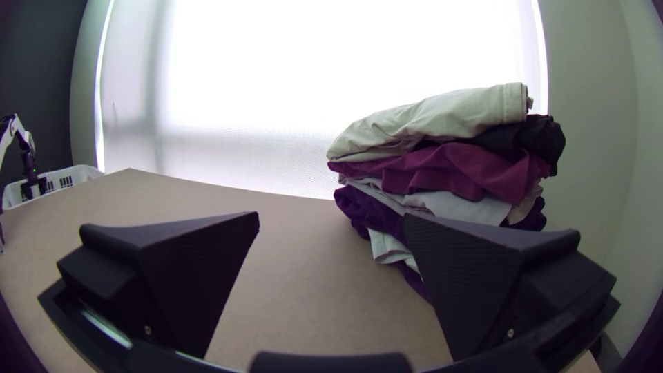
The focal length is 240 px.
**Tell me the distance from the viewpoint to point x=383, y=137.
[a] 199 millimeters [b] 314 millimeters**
b

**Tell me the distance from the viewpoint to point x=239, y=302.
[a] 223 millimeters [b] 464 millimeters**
a

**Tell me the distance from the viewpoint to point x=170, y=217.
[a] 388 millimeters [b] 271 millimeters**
a

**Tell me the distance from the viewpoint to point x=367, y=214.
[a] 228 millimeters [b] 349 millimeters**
b

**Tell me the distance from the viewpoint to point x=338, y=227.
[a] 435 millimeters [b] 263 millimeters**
a

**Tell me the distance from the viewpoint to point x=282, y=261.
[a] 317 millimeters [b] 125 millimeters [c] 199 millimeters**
a

